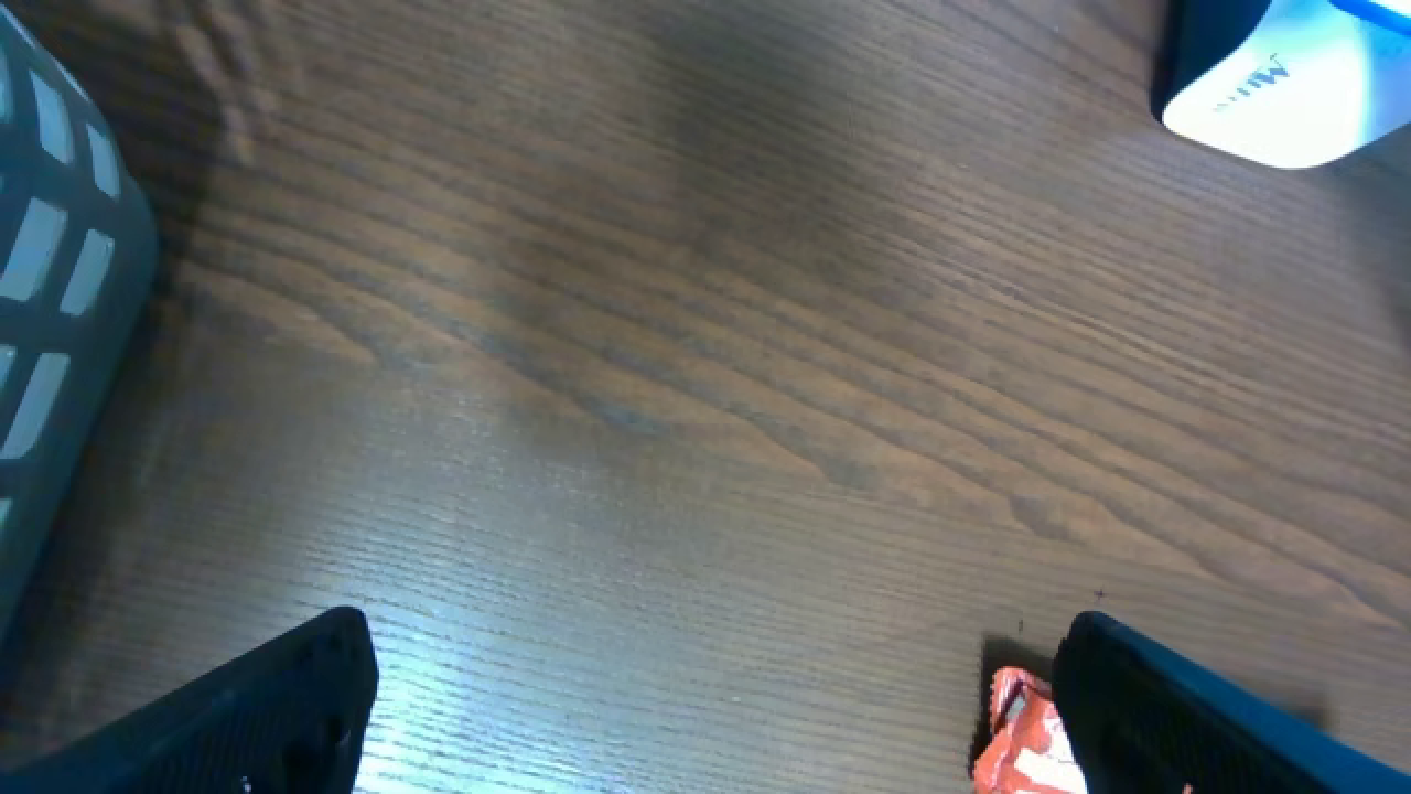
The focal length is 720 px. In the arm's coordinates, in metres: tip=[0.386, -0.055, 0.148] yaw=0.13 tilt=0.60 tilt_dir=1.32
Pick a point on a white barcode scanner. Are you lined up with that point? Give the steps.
White barcode scanner: at (1286, 91)
Spot straight below the gripper: (597, 536)
Error right in the image ≈ 0.259 m
Error up in the image ≈ 0.173 m
Image right, in the arm's axes = (cos(yaw), sin(yaw)) = (cos(0.13), sin(0.13)) = (0.992, 0.130)
Image up, in the arm's axes = (-sin(yaw), cos(yaw)) = (-0.130, 0.992)
Move = error right × image right + error up × image up = 0.259 × (0.992, 0.130) + 0.173 × (-0.130, 0.992) = (0.234, 0.205) m
Goal = tip + move = (0.386, -0.055) + (0.234, 0.205) = (0.620, 0.150) m
Length of the move = √(0.234² + 0.205²) = 0.311 m
Lined up (within 0.02 m)? 0.311 ≥ 0.02, so no
